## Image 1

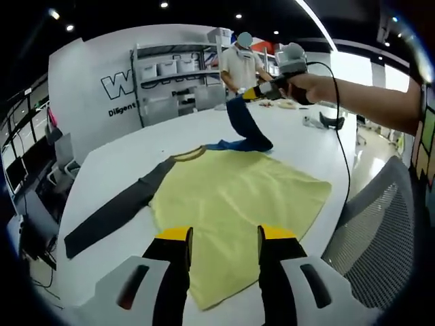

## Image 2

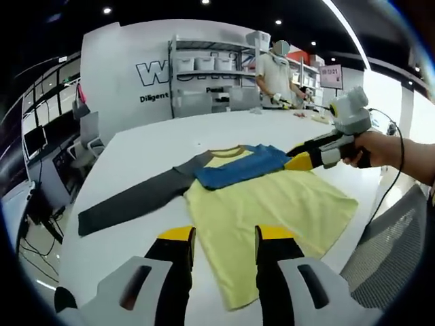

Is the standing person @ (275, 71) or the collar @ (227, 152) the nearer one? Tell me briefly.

the collar

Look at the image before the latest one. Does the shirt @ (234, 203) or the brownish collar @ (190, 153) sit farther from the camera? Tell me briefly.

Farther: the brownish collar

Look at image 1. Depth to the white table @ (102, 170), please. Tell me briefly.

Somewhere near 46.6 cm.

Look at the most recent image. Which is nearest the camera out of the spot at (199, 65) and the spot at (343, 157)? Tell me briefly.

The spot at (343, 157), it seems.

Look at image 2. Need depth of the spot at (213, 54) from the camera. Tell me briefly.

Somewhere near 231.7 cm.

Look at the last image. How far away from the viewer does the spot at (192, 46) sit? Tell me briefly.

It's 189.0 cm away.

